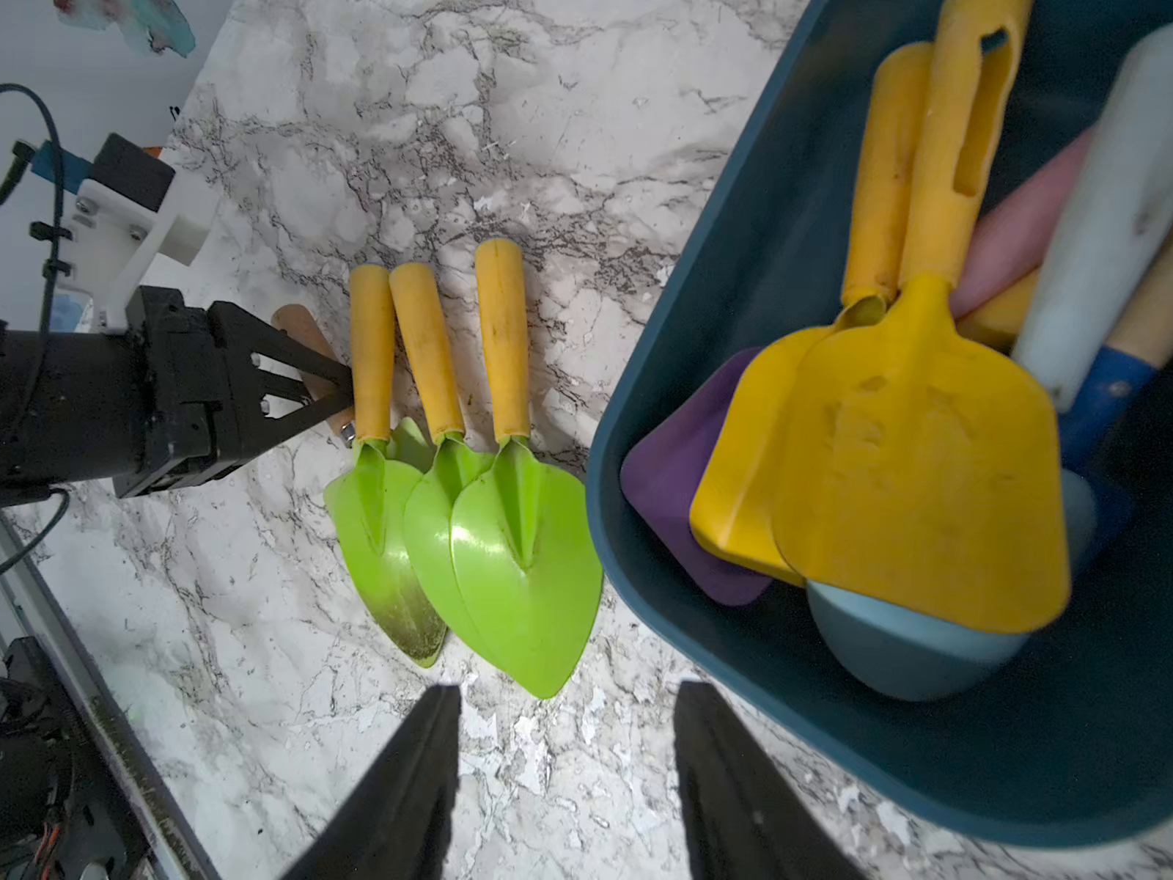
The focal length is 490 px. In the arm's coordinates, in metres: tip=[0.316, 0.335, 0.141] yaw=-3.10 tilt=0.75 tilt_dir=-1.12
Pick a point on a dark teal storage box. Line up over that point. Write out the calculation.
Dark teal storage box: at (1086, 743)
Spot straight below the gripper: (663, 626)
Error right in the picture ≈ 0.116 m
Error up in the picture ≈ -0.017 m
Picture right, in the arm's axes = (cos(yaw), sin(yaw)) = (cos(-3.10), sin(-3.10)) = (-0.999, -0.042)
Picture up, in the arm's axes = (-sin(yaw), cos(yaw)) = (0.042, -0.999)
Move = error right × picture right + error up × picture up = 0.116 × (-0.999, -0.042) + (-0.017) × (0.042, -0.999) = (-0.117, 0.012) m
Goal = tip + move = (0.316, 0.335) + (-0.117, 0.012) = (0.199, 0.347) m
Distance to move = √((-0.117)² + 0.012²) = 0.118 m
Lined up to begin with (within 0.02 m)? 0.118 ≥ 0.02, so no
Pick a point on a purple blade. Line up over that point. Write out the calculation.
Purple blade: at (666, 463)
Spot straight below the gripper: (663, 626)
Error right in the picture ≈ 0.009 m
Error up in the picture ≈ 0.060 m
Picture right, in the arm's axes = (cos(yaw), sin(yaw)) = (cos(-3.10), sin(-3.10)) = (-0.999, -0.042)
Picture up, in the arm's axes = (-sin(yaw), cos(yaw)) = (0.042, -0.999)
Move = error right × picture right + error up × picture up = 0.009 × (-0.999, -0.042) + 0.060 × (0.042, -0.999) = (-0.006, -0.060) m
Goal = tip + move = (0.316, 0.335) + (-0.006, -0.060) = (0.310, 0.275) m
Distance to move = √((-0.006)² + (-0.060)²) = 0.060 m
Lined up to begin with (within 0.02 m)? 0.060 ≥ 0.02, so no
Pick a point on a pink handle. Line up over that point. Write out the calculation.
Pink handle: at (1008, 243)
Spot straight below the gripper: (663, 626)
Error right in the picture ≈ 0.124 m
Error up in the picture ≈ 0.124 m
Picture right, in the arm's axes = (cos(yaw), sin(yaw)) = (cos(-3.10), sin(-3.10)) = (-0.999, -0.042)
Picture up, in the arm's axes = (-sin(yaw), cos(yaw)) = (0.042, -0.999)
Move = error right × picture right + error up × picture up = 0.124 × (-0.999, -0.042) + 0.124 × (0.042, -0.999) = (-0.119, -0.129) m
Goal = tip + move = (0.316, 0.335) + (-0.119, -0.129) = (0.197, 0.206) m
Distance to move = √((-0.119)² + (-0.129)²) = 0.176 m
Lined up to begin with (within 0.02 m)? 0.176 ≥ 0.02, so no
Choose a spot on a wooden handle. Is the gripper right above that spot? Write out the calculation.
Wooden handle: at (500, 254)
Spot straight below the gripper: (663, 626)
Error right in the picture ≈ -0.069 m
Error up in the picture ≈ 0.165 m
Picture right, in the arm's axes = (cos(yaw), sin(yaw)) = (cos(-3.10), sin(-3.10)) = (-0.999, -0.042)
Picture up, in the arm's axes = (-sin(yaw), cos(yaw)) = (0.042, -0.999)
Move = error right × picture right + error up × picture up = -0.069 × (-0.999, -0.042) + 0.165 × (0.042, -0.999) = (0.076, -0.162) m
Goal = tip + move = (0.316, 0.335) + (0.076, -0.162) = (0.392, 0.173) m
Distance to move = √(0.076² + (-0.162)²) = 0.179 m
Lined up (within 0.02 m)? 0.179 ≥ 0.02, so no
